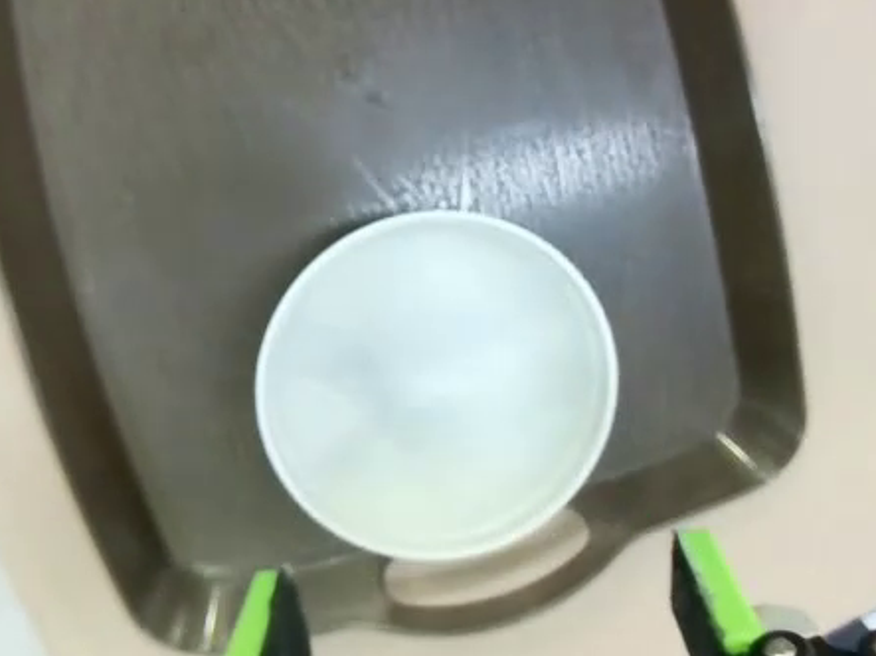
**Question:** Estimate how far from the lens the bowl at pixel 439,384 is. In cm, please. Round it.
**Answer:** 26

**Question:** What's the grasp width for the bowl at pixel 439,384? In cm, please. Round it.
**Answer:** 11

